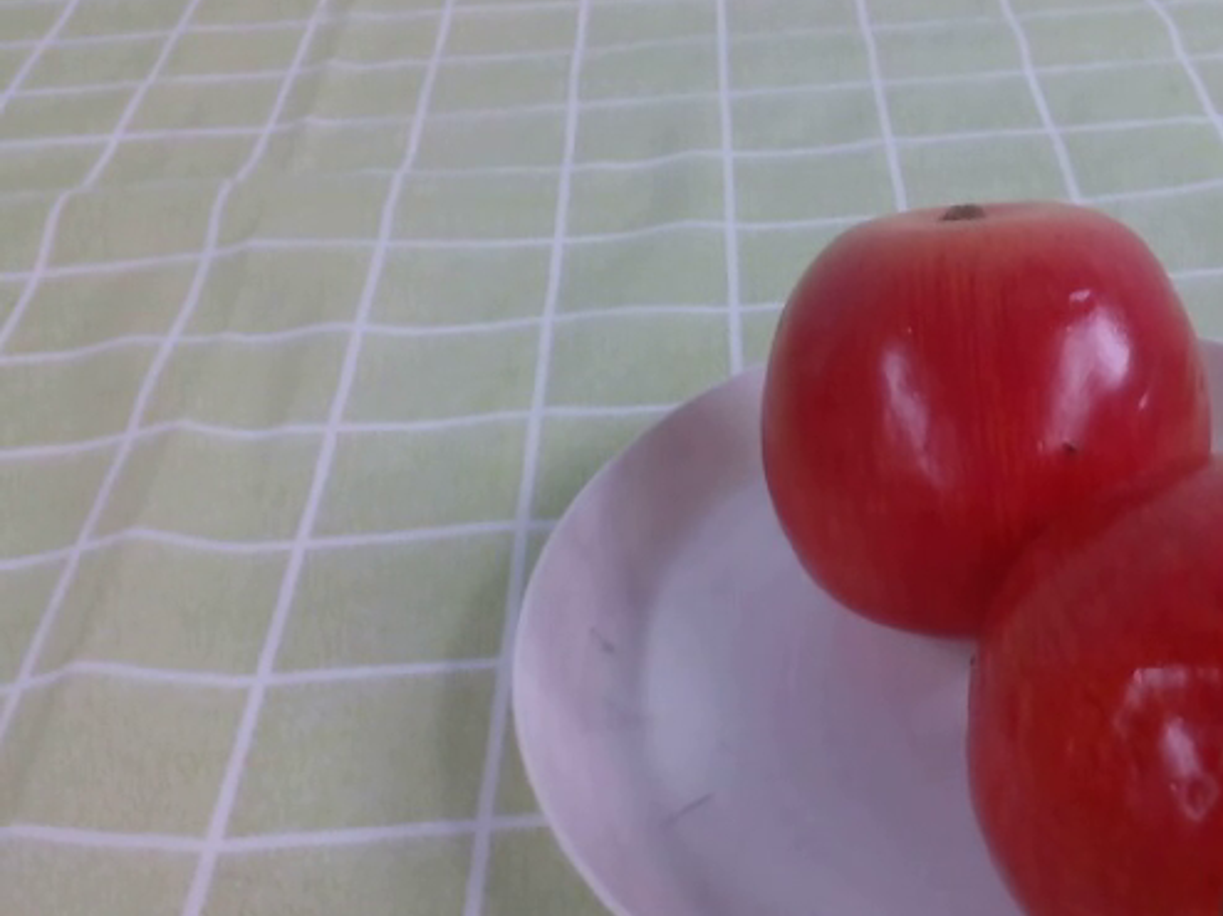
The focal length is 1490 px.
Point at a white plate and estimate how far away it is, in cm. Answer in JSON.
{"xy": [746, 751], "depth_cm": 27.2}
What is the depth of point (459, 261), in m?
0.410
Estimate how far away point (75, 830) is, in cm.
27.2
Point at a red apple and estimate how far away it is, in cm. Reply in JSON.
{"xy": [981, 367], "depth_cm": 23.1}
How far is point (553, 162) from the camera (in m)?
0.448
